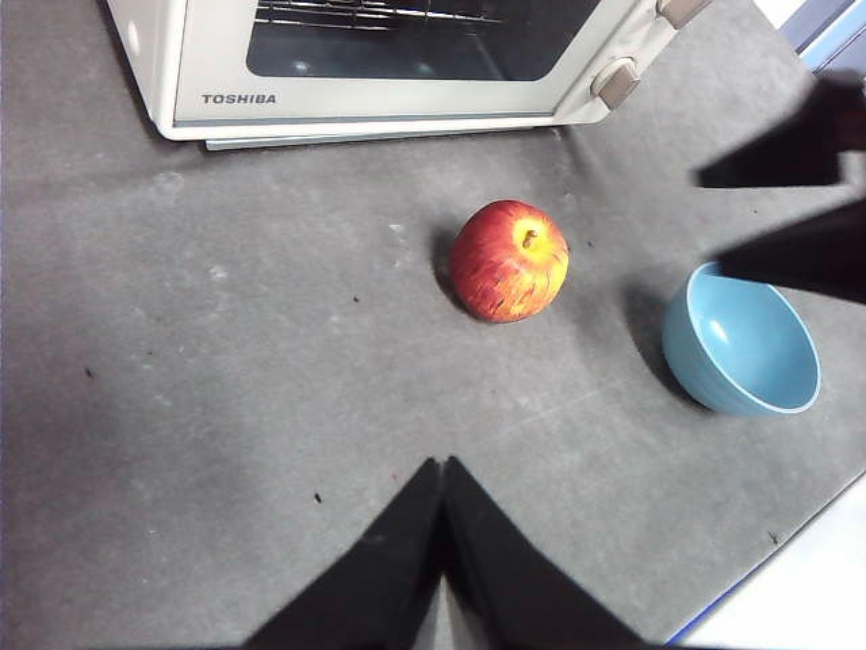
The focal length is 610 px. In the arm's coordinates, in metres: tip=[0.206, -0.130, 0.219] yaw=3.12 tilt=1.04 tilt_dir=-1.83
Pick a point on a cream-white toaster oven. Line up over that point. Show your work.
Cream-white toaster oven: pixel (233, 73)
Spot straight below the gripper: (276, 642)
Offset right in the image ≈ -0.079 m
Offset up in the image ≈ 0.252 m
Image right, in the arm's axes = (cos(yaw), sin(yaw)) = (cos(3.12), sin(3.12)) = (-1.000, 0.022)
Image up, in the arm's axes = (-sin(yaw), cos(yaw)) = (-0.022, -1.000)
Move = offset right × image right + offset up × image up = -0.079 × (-1.000, 0.022) + 0.252 × (-0.022, -1.000) = (0.073, -0.254) m
Goal = tip + move = (0.206, -0.130) + (0.073, -0.254) = (0.279, -0.384) m
Distance to move = √(0.073² + (-0.254)²) = 0.264 m
Lined up before moving (within 0.02 m)? 0.264 ≥ 0.02, so no
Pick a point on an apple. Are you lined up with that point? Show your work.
Apple: pixel (509, 253)
Spot straight below the gripper: (276, 642)
Offset right in the image ≈ 0.094 m
Offset up in the image ≈ 0.204 m
Image right, in the arm's axes = (cos(yaw), sin(yaw)) = (cos(3.12), sin(3.12)) = (-1.000, 0.022)
Image up, in the arm's axes = (-sin(yaw), cos(yaw)) = (-0.022, -1.000)
Move = offset right × image right + offset up × image up = 0.094 × (-1.000, 0.022) + 0.204 × (-0.022, -1.000) = (-0.098, -0.202) m
Goal = tip + move = (0.206, -0.130) + (-0.098, -0.202) = (0.108, -0.332) m
Distance to move = √((-0.098)² + (-0.202)²) = 0.225 m
Lined up (within 0.02 m)? 0.225 ≥ 0.02, so no
